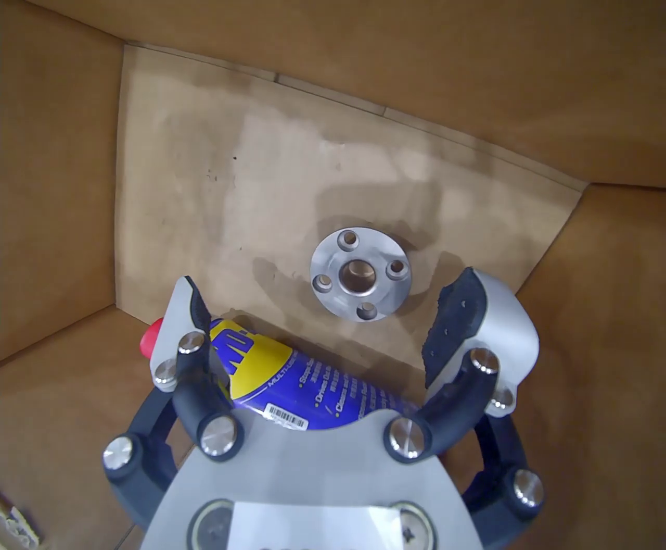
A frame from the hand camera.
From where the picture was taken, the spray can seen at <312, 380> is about 5.9 inches away.
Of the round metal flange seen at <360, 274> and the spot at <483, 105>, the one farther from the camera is the round metal flange seen at <360, 274>.
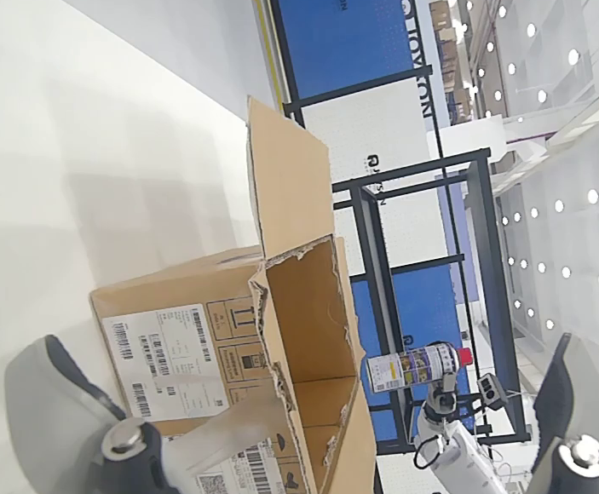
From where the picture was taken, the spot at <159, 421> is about 14.1 inches away.
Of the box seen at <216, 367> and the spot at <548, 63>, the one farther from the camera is the spot at <548, 63>.
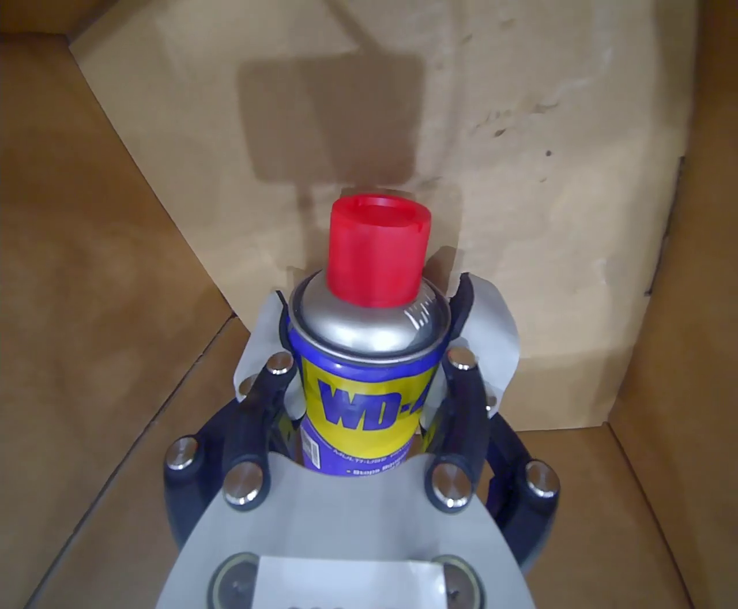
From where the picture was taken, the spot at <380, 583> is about 1.7 inches away.
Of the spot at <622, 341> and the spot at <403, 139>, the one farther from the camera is the spot at <622, 341>.
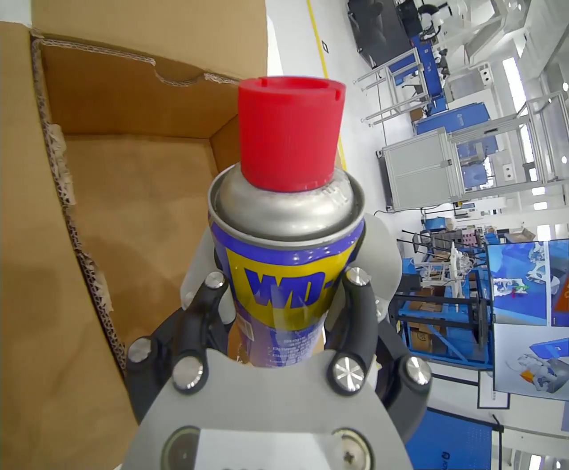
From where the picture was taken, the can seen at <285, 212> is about 2.9 inches away.
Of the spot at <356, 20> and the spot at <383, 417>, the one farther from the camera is the spot at <356, 20>.
